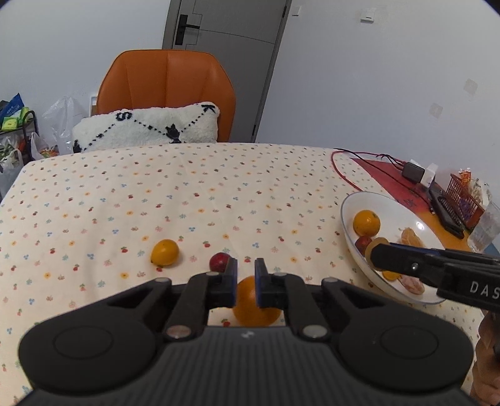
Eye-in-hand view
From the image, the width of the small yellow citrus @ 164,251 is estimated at 0.026 m.
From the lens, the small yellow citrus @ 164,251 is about 0.199 m away.
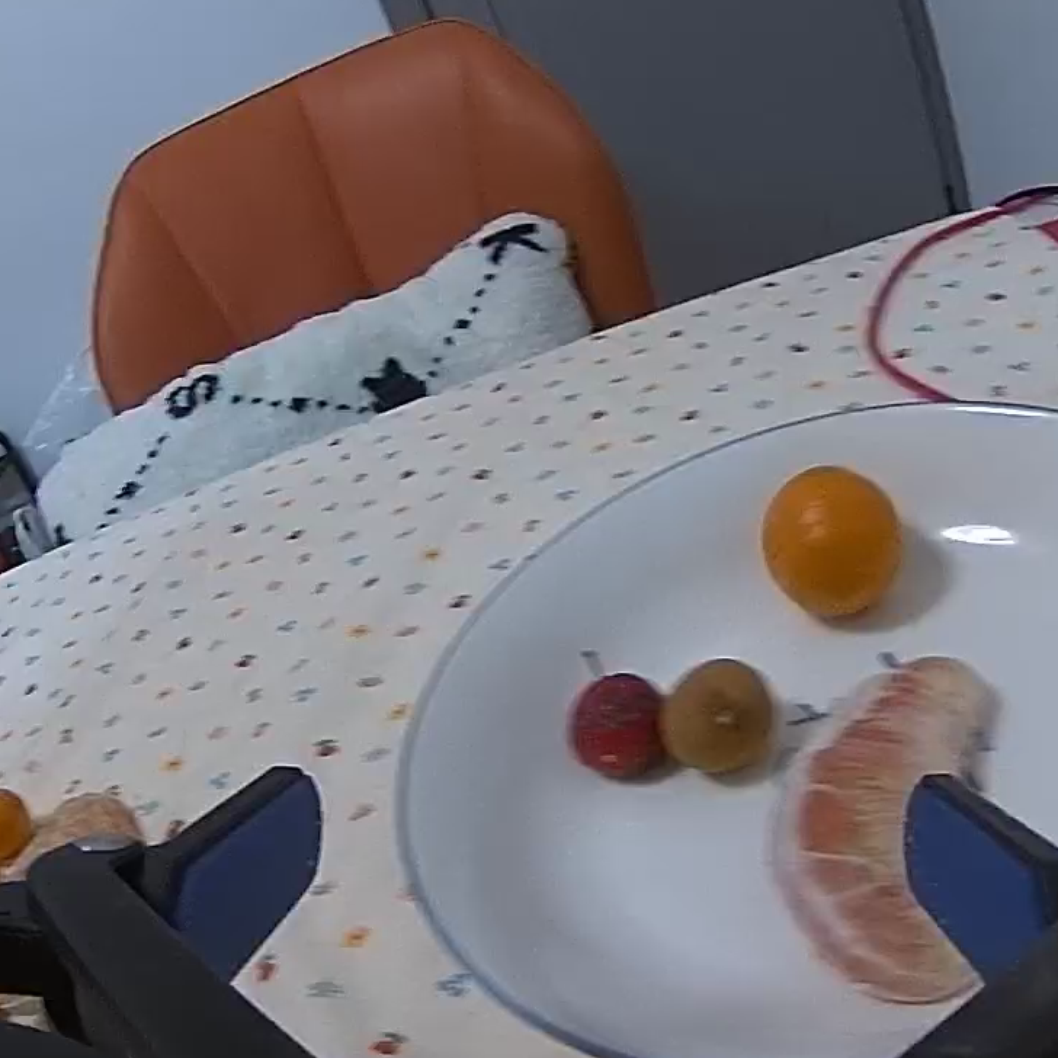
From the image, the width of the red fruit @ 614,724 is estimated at 0.023 m.
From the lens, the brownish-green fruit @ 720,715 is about 0.243 m away.
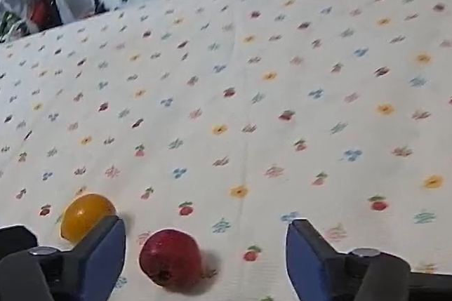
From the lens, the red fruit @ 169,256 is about 0.197 m away.
